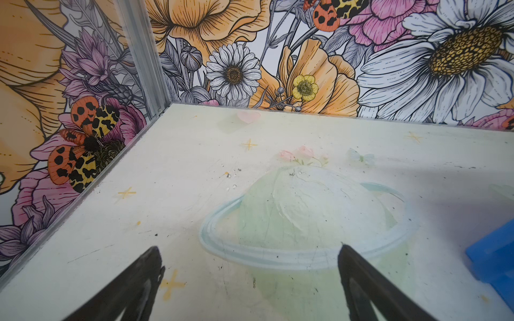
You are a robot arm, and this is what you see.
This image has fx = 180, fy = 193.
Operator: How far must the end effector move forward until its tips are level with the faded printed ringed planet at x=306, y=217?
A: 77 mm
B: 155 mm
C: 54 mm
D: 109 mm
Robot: D
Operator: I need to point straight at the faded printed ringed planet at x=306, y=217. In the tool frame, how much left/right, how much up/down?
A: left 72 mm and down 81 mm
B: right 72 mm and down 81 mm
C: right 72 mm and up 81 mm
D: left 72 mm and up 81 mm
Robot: B
